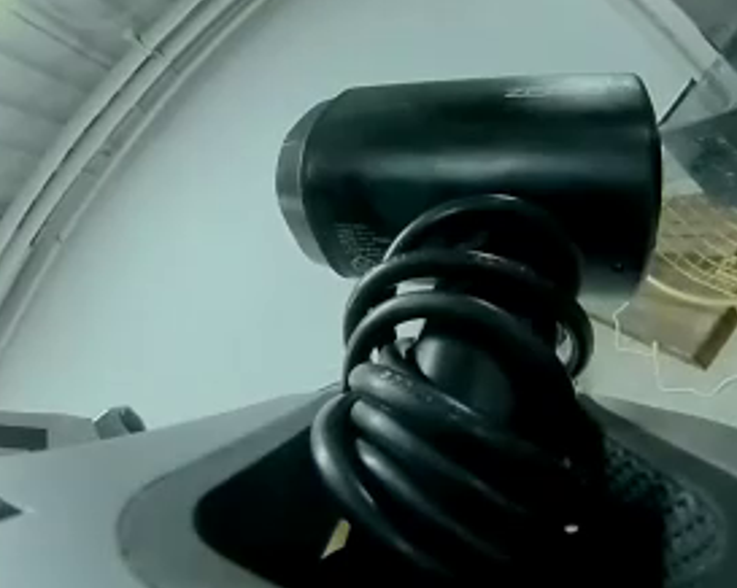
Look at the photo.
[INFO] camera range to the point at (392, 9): 2.0 metres.
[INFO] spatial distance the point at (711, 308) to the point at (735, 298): 0.1 metres.
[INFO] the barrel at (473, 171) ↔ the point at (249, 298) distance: 2.3 metres.
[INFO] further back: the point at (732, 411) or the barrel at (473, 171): The point at (732, 411).
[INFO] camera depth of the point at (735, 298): 1.0 metres.
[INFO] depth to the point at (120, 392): 2.5 metres.
